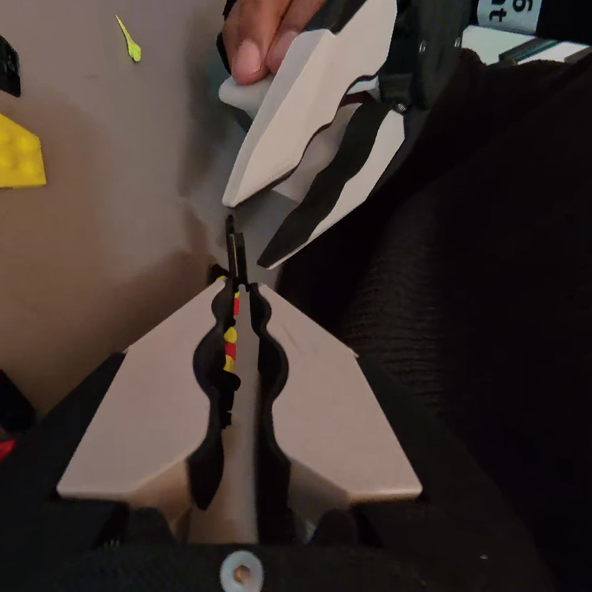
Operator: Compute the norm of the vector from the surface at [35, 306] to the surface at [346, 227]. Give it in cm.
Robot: 22
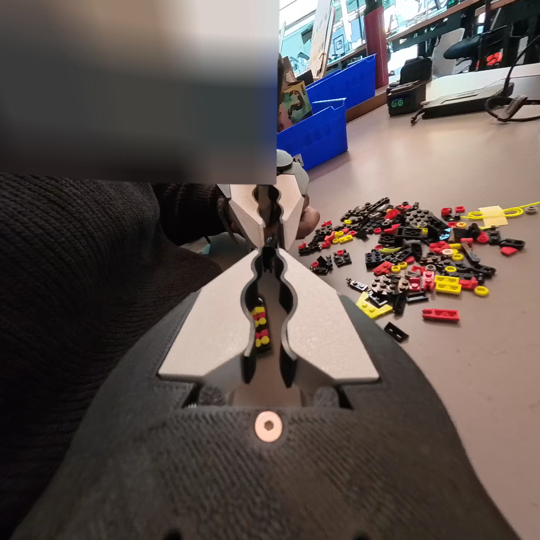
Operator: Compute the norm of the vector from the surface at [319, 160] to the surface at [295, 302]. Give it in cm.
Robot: 54
